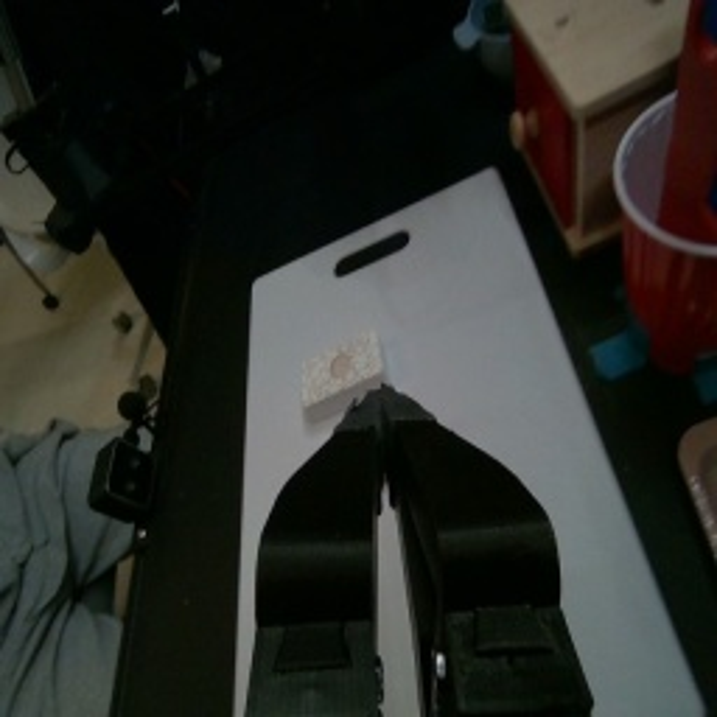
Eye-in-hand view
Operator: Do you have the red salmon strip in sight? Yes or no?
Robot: no
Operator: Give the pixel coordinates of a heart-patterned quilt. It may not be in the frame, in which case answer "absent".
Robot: absent
Operator: Estimate the distance between the camera and the point at column 26, row 371. Measure in cm. A rough figure will do. Just the number.
Robot: 207
Operator: If I'm looking through this camera, how far away is the board at column 463, row 309, in cm? A rough figure will do. Just the number. It may not be in the frame, in which case answer "absent".
Robot: 38
Operator: camera to the red cup distance pls
Measure in cm. A rough figure will do. Just the number. It may not be in the frame, in which case answer "absent".
Robot: 24
Operator: Where along the depth axis is the point at column 203, row 354, counting from the camera, in cm? A rough figure will do. Just the number.
Robot: 50
